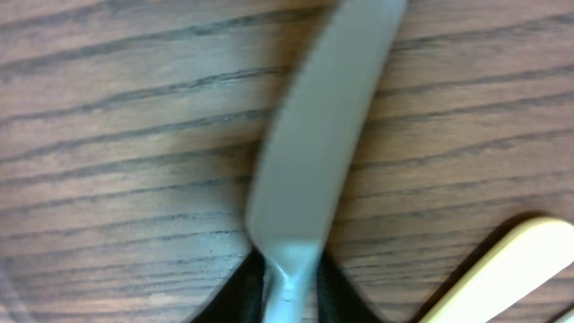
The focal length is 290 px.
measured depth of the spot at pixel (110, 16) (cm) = 6.5
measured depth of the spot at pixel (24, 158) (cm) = 7.9
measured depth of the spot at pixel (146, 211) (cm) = 8.7
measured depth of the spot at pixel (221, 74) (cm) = 7.0
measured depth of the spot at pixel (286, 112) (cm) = 7.4
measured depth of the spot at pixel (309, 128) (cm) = 7.6
